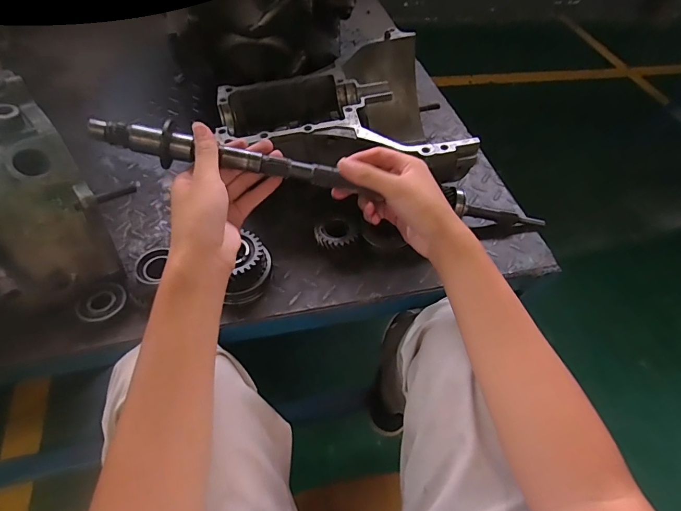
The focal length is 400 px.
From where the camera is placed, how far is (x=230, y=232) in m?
0.358

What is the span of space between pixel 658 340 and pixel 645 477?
421mm

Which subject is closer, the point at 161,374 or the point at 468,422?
the point at 161,374

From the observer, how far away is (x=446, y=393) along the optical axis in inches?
14.65

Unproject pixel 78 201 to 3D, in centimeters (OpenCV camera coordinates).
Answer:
(-26.7, -5.5, 41.0)

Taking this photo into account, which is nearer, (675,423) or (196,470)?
(196,470)

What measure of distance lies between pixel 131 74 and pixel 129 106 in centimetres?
10.8

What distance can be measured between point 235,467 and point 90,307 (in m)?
0.237

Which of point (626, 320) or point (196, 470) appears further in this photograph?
point (626, 320)

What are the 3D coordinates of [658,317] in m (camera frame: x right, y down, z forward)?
(1.035, 0.201, 1.305)

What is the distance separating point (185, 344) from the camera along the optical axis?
29.7 cm

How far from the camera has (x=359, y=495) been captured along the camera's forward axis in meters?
0.575

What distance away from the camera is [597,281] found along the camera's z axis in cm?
133.6

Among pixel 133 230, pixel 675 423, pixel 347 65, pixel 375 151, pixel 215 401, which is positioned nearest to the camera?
pixel 215 401

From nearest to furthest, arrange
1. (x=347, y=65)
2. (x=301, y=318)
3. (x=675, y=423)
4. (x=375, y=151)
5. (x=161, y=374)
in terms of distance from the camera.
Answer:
(x=161, y=374) < (x=375, y=151) < (x=301, y=318) < (x=347, y=65) < (x=675, y=423)

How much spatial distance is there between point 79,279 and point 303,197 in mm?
269

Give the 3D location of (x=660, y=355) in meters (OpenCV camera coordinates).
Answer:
(1.019, 0.319, 1.276)

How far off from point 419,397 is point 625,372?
1220 millimetres

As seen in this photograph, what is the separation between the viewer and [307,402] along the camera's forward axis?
3.372 feet

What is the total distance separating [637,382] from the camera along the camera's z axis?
4.148 ft

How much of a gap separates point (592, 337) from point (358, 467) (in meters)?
0.866

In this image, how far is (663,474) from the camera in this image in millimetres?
1214

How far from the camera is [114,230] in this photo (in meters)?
0.511
